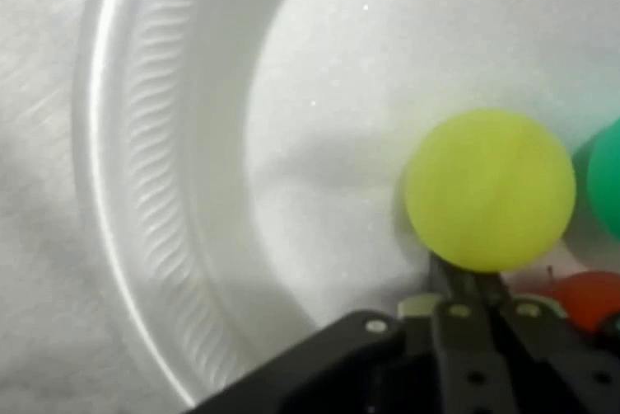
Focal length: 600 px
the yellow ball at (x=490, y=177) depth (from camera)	141 millimetres.
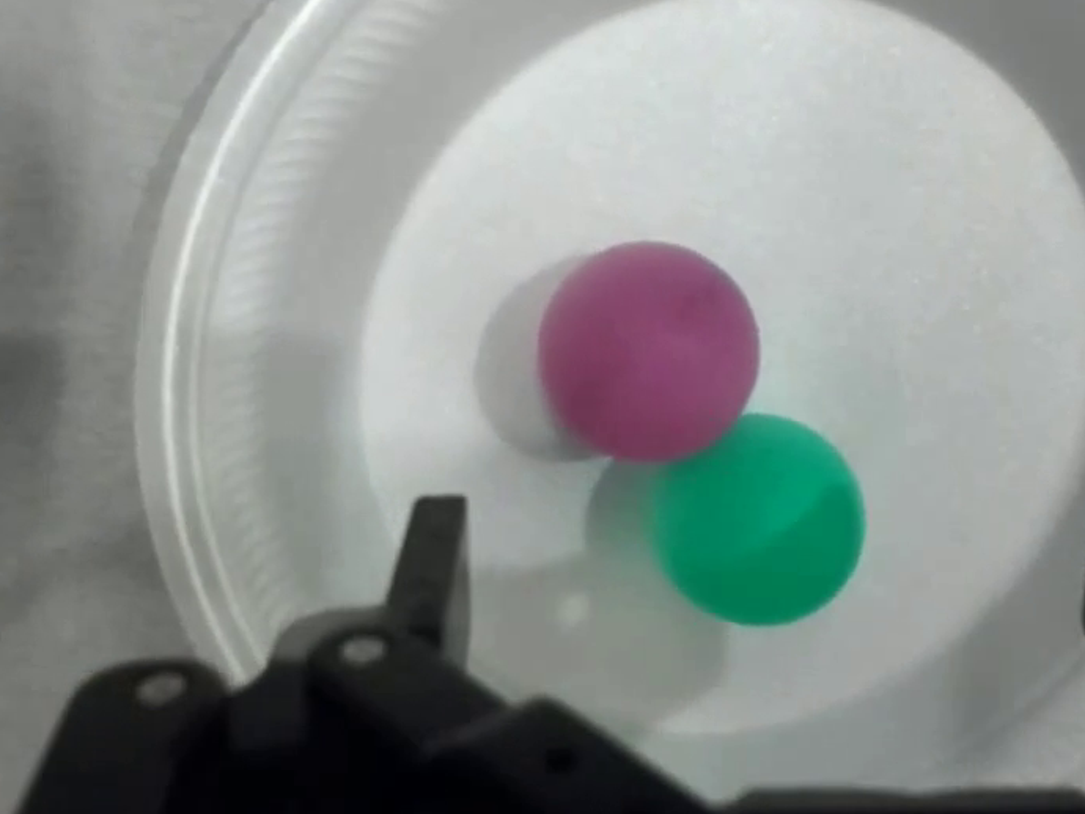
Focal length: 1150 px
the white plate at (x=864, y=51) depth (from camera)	221 millimetres.
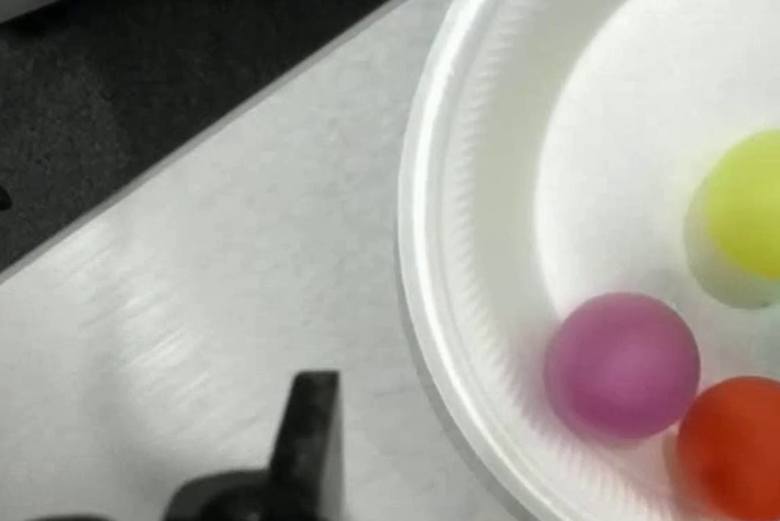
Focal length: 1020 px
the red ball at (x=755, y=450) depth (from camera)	258 millimetres.
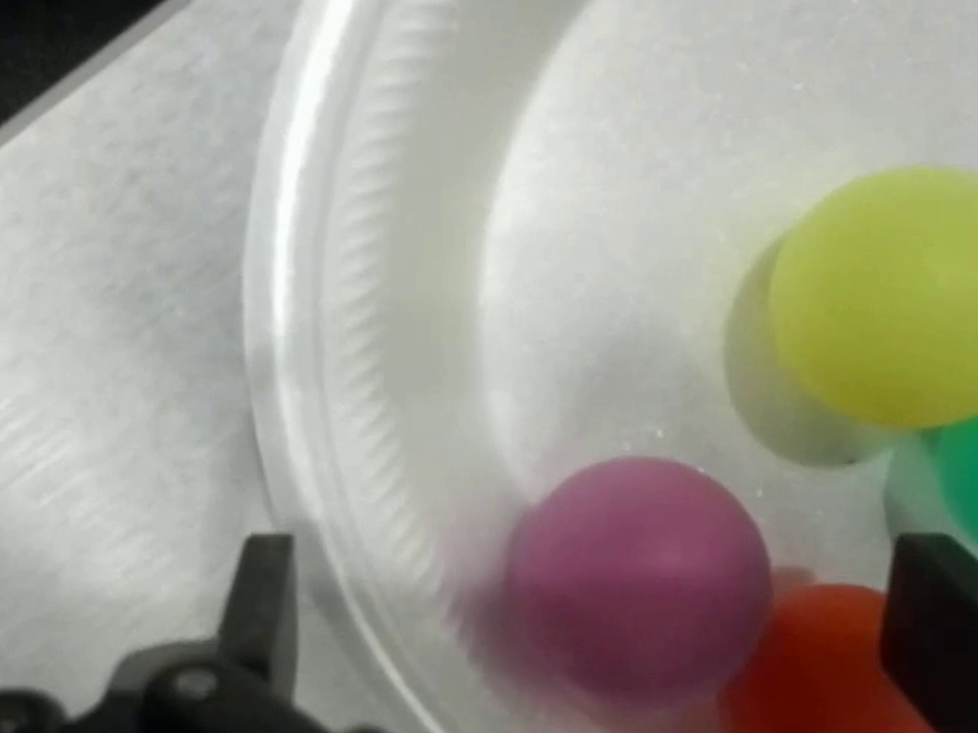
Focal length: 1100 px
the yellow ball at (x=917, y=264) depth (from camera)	154 millimetres.
